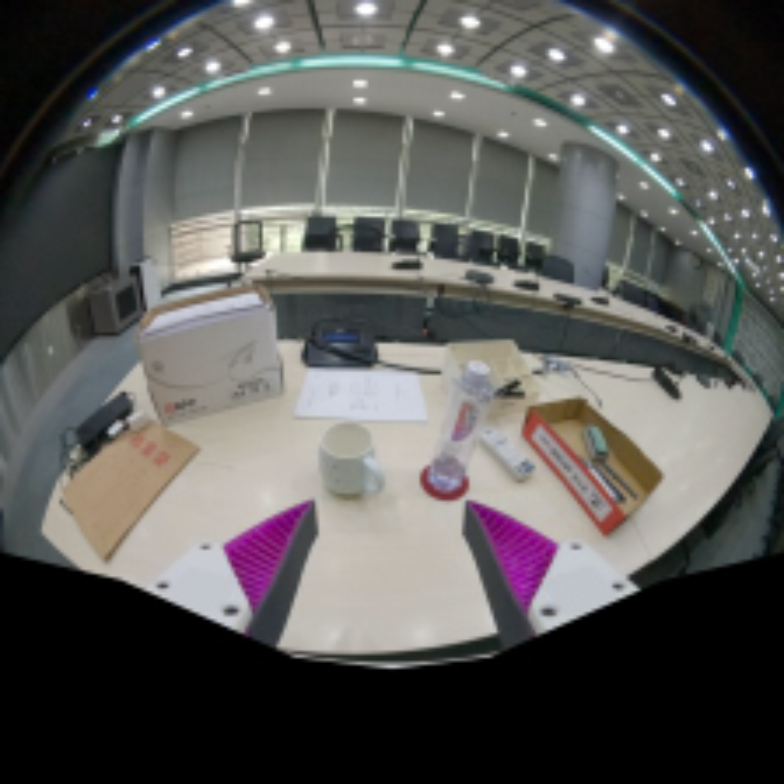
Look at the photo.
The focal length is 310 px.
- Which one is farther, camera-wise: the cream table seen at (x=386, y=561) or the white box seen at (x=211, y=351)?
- The white box
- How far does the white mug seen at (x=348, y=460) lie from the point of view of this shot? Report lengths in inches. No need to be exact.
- Roughly 17in
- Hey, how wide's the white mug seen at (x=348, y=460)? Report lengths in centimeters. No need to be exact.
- Roughly 8cm
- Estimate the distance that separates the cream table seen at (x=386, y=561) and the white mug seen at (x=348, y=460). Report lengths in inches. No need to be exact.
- Roughly 6in
